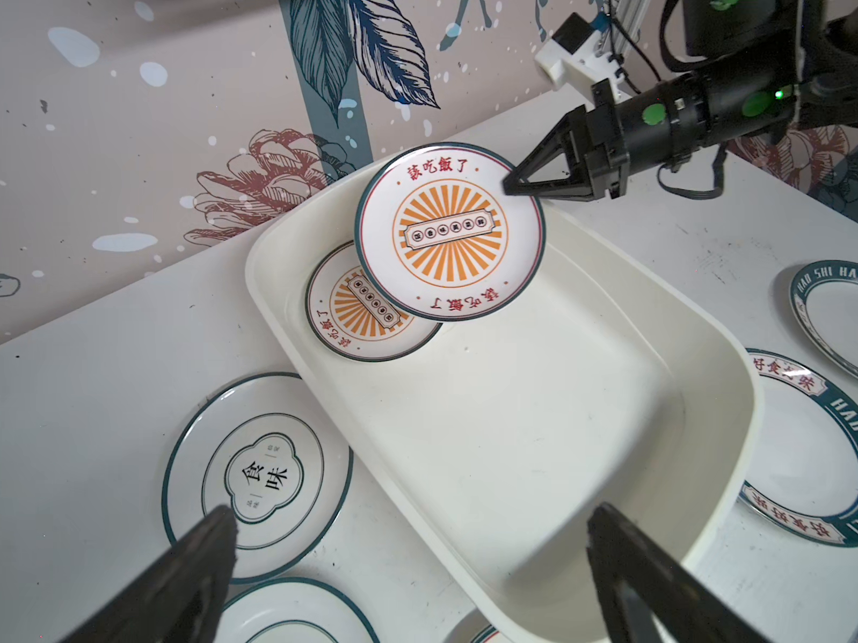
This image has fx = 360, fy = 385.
<question>Suppose a toy car drives from the thin-rimmed plate at [261, 456] straight to the photo's right side. Does it have to cross the middle of the photo?
A) yes
B) no</question>
<answer>A)</answer>
<question>Which side, left or right, should the arm veer to deliberately nudge the thin-rimmed plate at [261, 456]?
A) left
B) right</question>
<answer>A)</answer>
